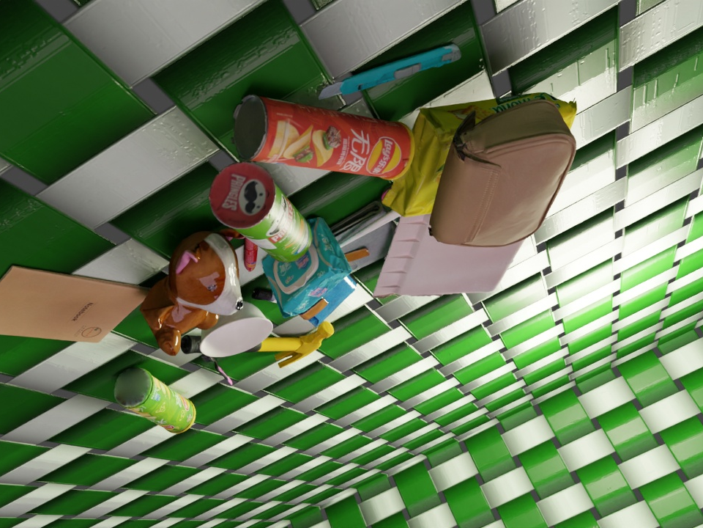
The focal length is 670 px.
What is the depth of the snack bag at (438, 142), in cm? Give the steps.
Edges: (393, 211), (573, 101)
Physical size parallel to the image plane ≈ 27.9 cm
Apparent size = √((573 − 393)² + (211 − 101)²) = 211 px
Distance from the camera = focal length × physical size ÷ apparent size = 670 × 27.9 ÷ 211 = 88.6 cm
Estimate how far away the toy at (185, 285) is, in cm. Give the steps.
Edges: (177, 246), (176, 354)
Physical size parallel to the image plane ≈ 14.4 cm
Apparent size = √((177 − 176)² + (354 − 246)²) = 108 px
Distance from the camera = focal length × physical size ÷ apparent size = 670 × 14.4 ÷ 108 = 89.3 cm
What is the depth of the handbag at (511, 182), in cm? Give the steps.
Edges: (503, 110), (502, 246)
Physical size parallel to the image plane ≈ 16.4 cm
Apparent size = √((503 − 502)² + (246 − 110)²) = 136 px
Distance from the camera = focal length × physical size ÷ apparent size = 670 × 16.4 ÷ 136 = 80.8 cm
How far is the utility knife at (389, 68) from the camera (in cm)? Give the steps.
Edges: (319, 94), (460, 50)
Physical size parallel to the image plane ≈ 16.4 cm
Apparent size = √((460 − 319)² + (94 − 50)²) = 148 px
Distance from the camera = focal length × physical size ÷ apparent size = 670 × 16.4 ÷ 148 = 74.2 cm
